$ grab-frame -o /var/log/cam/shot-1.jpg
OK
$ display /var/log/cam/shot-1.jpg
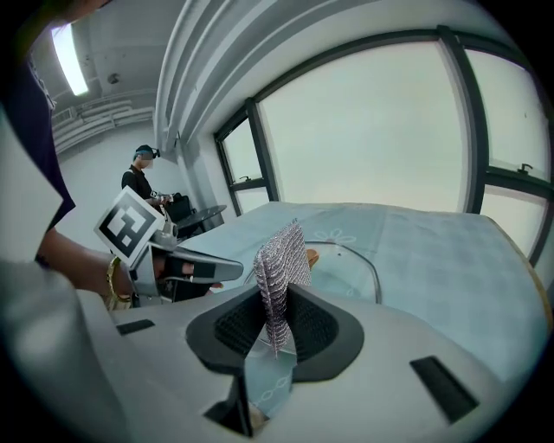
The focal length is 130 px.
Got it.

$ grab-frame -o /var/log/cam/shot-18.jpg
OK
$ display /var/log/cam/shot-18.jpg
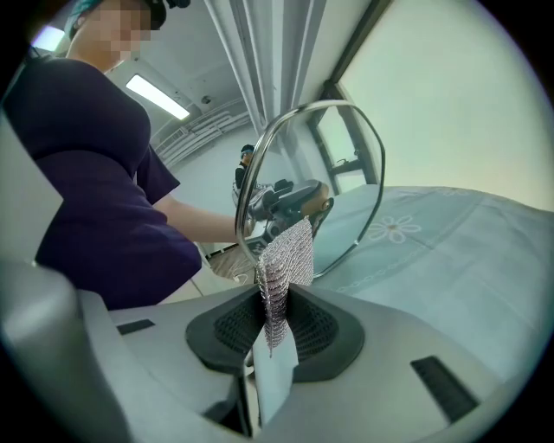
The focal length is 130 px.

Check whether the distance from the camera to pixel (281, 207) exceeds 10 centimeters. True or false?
True.
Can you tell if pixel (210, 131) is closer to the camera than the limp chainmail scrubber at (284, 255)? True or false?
False.
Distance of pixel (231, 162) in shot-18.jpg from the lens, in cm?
297.2 centimeters.
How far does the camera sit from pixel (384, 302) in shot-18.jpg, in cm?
14.2 centimeters.
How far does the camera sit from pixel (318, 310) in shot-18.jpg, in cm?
6.4 centimeters.
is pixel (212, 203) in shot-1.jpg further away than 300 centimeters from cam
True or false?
False.
